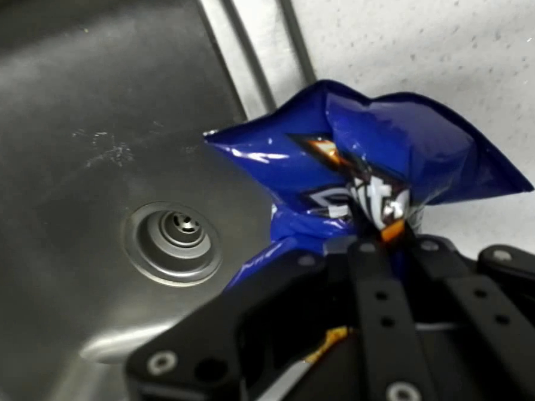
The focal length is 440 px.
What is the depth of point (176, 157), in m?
0.447
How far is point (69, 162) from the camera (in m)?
0.459
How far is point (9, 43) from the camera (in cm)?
40.0
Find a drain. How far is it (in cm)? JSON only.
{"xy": [169, 240], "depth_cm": 52.9}
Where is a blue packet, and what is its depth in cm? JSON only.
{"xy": [387, 154], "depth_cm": 13.6}
